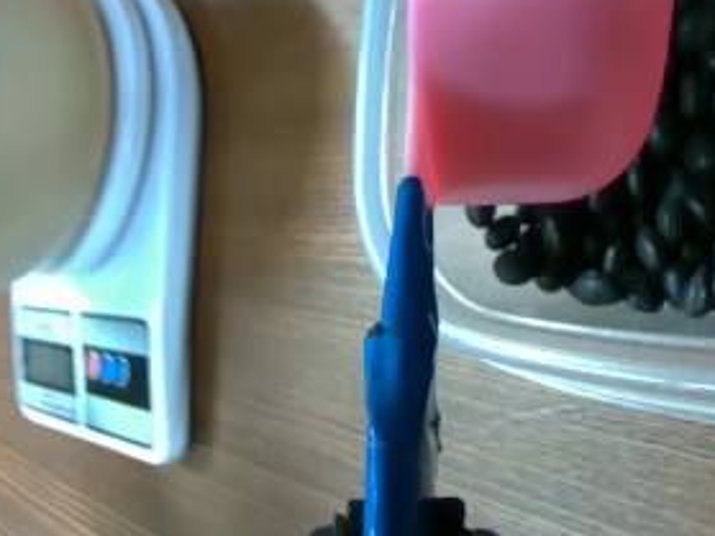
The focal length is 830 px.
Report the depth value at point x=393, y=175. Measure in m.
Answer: Roughly 0.182 meters
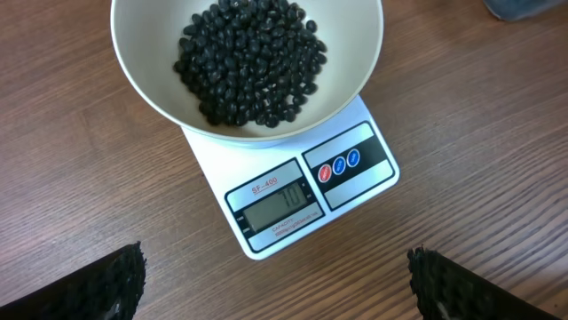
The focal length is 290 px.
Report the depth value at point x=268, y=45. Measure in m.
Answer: Roughly 0.237 meters
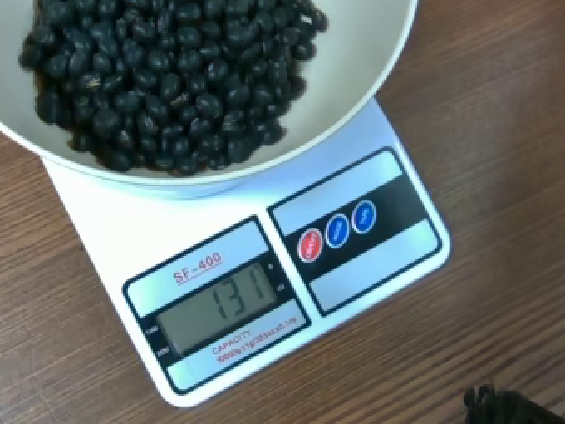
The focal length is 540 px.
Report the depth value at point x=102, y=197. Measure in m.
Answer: Roughly 0.236 meters
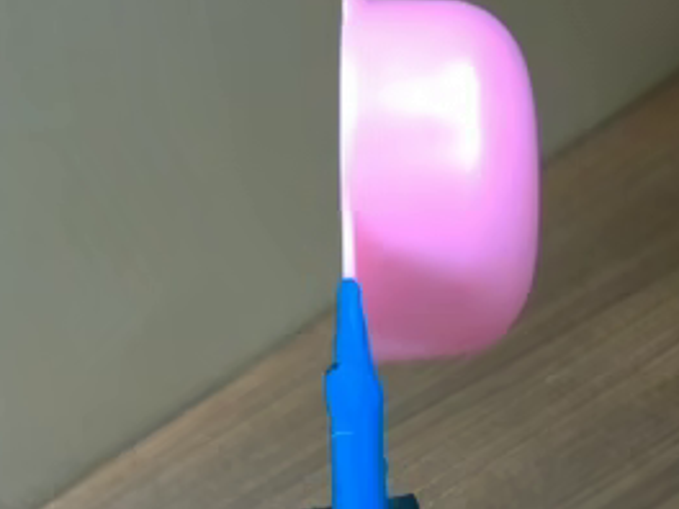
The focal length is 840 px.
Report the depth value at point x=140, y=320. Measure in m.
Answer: Roughly 0.542 meters
